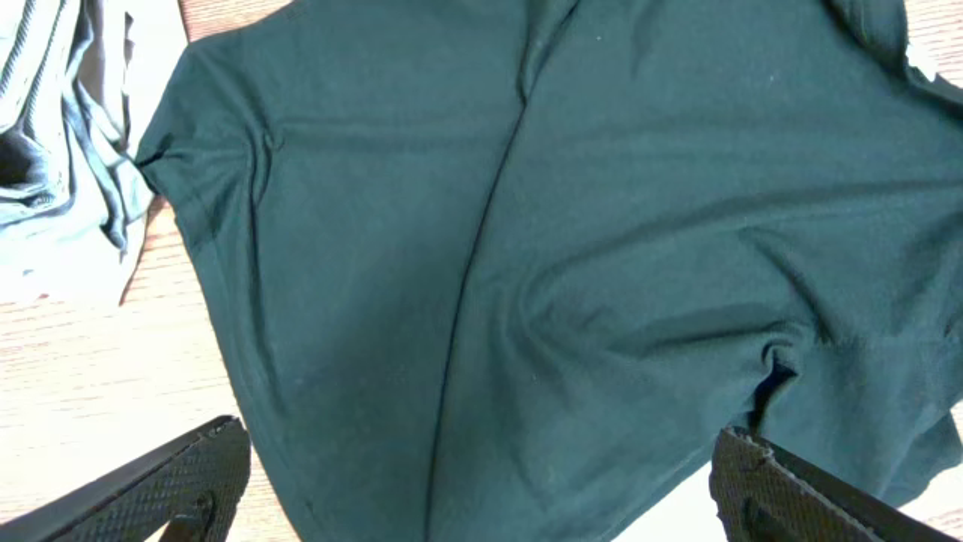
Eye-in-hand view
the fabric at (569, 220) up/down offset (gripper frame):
0.05 meters down
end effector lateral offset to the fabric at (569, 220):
0.06 meters right
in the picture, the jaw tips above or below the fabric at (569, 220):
below
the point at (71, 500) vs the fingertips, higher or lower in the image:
lower
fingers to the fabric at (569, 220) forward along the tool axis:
0.25 meters
